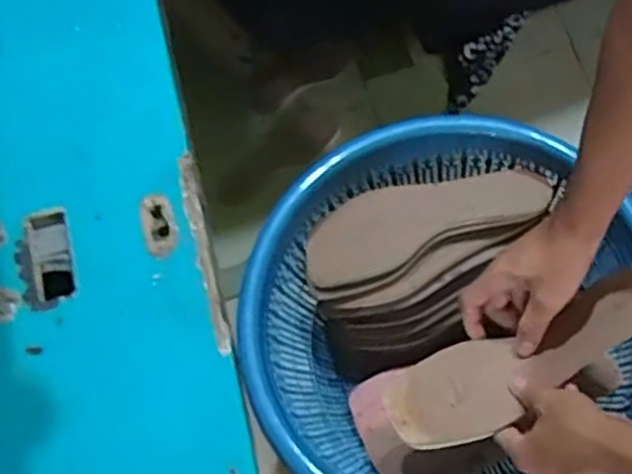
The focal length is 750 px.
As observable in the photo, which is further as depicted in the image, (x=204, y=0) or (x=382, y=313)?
(x=204, y=0)

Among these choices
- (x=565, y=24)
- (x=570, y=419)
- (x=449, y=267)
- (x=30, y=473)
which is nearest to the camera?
(x=570, y=419)

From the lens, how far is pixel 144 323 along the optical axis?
2.222 ft

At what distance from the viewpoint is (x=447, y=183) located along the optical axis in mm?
725

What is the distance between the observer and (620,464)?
0.452 meters

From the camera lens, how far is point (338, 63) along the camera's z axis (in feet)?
4.781

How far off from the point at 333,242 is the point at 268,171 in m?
0.655

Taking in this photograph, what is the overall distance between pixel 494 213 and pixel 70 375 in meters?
0.413

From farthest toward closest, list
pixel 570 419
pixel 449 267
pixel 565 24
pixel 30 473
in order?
pixel 565 24 → pixel 449 267 → pixel 30 473 → pixel 570 419

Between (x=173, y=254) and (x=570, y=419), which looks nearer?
(x=570, y=419)

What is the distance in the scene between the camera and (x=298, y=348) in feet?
2.498

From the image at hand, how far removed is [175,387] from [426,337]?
0.852 ft

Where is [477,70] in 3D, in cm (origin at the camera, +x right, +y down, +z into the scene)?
(29.7, -30.2, 135.4)

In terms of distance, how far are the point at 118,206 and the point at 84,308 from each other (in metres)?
0.096

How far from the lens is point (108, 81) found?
2.538 ft

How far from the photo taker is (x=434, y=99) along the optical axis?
4.435 feet

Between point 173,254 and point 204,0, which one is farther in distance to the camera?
point 204,0

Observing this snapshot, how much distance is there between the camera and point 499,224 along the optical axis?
0.721 metres

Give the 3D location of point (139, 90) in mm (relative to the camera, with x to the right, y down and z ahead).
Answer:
(-165, -139, 766)

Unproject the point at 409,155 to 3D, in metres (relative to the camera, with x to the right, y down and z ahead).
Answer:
(0.096, -0.081, 0.751)

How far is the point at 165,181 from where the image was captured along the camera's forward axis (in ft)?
2.362

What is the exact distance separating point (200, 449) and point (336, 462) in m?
0.128

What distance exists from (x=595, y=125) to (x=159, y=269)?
0.392 meters
